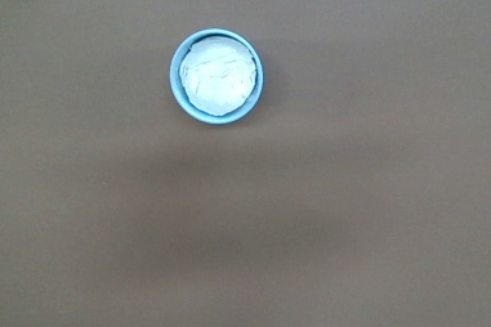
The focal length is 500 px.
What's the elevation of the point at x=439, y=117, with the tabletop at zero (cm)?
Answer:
approximately 0.0 centimetres
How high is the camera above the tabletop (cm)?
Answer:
approximately 53.5 centimetres
